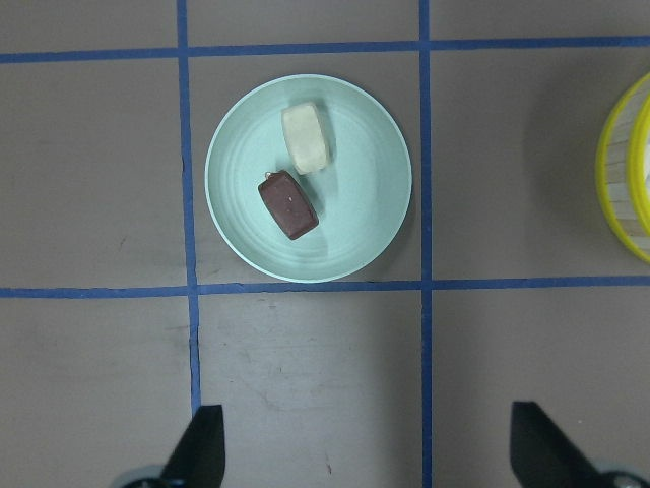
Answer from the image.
Left/right offset of the brown bun at (287, 203) with respect to the end effector? In cm, please. -> Left 4.9 cm.
Should you shift left or right to be lined up with the cream bun at (306, 138)? -> Left.
wrist view, how much up or down to line the jaws with the cream bun at (306, 138)? In cm, please. -> Up 12.6 cm.
